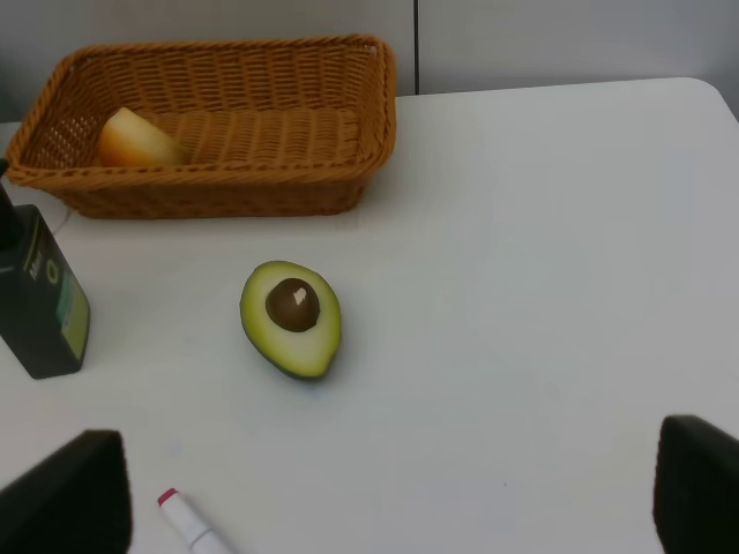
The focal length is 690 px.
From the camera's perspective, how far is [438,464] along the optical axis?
41.0 cm

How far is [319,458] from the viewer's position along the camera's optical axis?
1.371 feet

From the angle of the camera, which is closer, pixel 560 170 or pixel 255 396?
pixel 255 396

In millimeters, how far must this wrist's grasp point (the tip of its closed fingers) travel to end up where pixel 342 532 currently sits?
288

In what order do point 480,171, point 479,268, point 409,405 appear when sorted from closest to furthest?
point 409,405 < point 479,268 < point 480,171

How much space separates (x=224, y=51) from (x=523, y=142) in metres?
0.283

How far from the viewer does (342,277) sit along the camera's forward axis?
0.520 metres

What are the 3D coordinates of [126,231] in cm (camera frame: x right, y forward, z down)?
(-19.7, 57.3, -4.1)

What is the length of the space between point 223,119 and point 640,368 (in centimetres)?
44.0

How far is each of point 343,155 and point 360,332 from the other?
0.204 m

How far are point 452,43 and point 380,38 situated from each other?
0.069 meters

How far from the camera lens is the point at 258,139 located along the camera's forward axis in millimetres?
647

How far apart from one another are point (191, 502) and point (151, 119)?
0.410 meters

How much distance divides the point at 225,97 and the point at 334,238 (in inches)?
8.52

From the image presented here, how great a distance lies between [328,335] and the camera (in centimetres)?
44.5

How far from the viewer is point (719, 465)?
0.322ft

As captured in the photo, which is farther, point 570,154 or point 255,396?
point 570,154

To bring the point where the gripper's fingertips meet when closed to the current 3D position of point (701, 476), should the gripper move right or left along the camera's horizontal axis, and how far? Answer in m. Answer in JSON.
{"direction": "right", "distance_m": 0.044}

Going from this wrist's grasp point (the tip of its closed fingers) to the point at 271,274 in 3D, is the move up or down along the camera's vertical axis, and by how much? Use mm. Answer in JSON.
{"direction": "up", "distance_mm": 36}

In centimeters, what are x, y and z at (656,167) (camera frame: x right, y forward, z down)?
(23.9, 58.1, -9.4)

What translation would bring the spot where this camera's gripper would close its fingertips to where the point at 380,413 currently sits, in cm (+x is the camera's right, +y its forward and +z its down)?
(0.4, 31.7, 5.2)

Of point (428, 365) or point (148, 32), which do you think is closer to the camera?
point (428, 365)

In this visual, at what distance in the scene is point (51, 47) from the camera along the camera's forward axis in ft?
2.218

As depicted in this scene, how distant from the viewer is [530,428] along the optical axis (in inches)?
16.60

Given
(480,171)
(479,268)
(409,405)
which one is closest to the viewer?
(409,405)

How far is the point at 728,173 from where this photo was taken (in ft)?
1.866

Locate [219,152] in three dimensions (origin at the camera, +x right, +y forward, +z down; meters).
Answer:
(-0.134, 0.635, -0.117)
